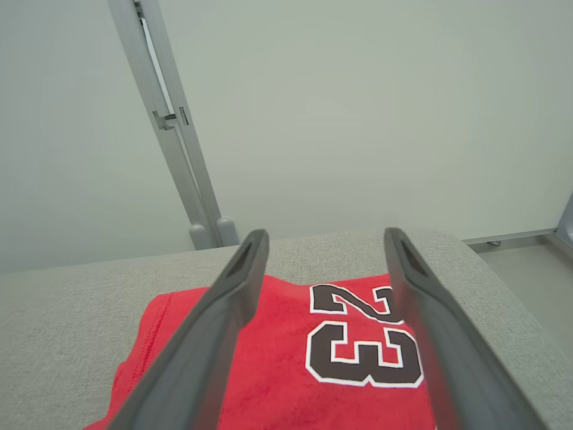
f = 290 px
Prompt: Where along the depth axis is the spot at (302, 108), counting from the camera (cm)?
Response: Somewhere near 51.3 centimetres.

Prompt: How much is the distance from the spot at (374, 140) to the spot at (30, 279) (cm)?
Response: 55.2 centimetres

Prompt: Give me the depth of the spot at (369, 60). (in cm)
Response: 47.0 centimetres, roughly.

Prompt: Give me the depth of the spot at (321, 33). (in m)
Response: Roughly 0.453 metres from the viewpoint.

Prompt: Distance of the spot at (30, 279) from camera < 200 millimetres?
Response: nope

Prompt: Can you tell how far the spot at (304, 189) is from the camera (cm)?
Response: That's 59.8 centimetres.

